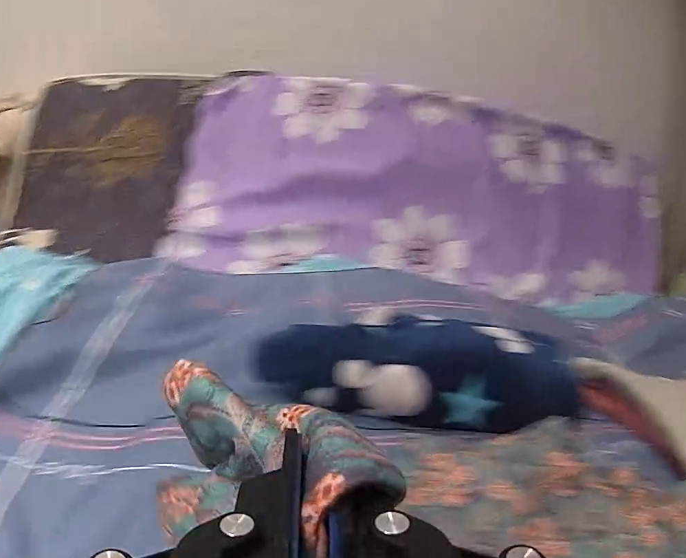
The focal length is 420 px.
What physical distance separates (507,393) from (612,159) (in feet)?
3.854

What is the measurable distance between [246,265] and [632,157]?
1313 mm

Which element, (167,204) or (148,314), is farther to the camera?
(167,204)

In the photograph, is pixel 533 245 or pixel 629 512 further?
pixel 533 245

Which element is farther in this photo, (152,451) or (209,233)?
(209,233)

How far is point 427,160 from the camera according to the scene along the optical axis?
3.477 feet

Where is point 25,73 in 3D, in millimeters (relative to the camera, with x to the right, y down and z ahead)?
(-1010, -728, 971)

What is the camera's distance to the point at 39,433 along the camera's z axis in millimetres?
340

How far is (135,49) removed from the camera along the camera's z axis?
3.324 ft

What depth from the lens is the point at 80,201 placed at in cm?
91.9

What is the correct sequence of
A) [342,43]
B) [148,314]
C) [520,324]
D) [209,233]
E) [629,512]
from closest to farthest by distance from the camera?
[629,512] → [148,314] → [520,324] → [209,233] → [342,43]

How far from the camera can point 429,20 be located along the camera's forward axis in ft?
3.522

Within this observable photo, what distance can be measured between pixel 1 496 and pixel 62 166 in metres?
0.941

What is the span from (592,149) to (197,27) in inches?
49.16

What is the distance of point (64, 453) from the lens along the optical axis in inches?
12.86

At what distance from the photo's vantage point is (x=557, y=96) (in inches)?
45.78

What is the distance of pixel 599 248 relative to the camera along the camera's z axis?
111.5cm

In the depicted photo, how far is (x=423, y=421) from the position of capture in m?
0.418

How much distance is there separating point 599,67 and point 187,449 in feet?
5.301

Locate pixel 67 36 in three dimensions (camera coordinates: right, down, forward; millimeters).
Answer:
(-844, -817, 964)

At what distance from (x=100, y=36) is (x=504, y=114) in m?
1.234

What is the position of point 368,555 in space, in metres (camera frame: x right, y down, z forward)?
(0.006, 0.053, 0.069)

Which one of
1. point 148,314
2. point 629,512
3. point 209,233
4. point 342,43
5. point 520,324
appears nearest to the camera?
point 629,512
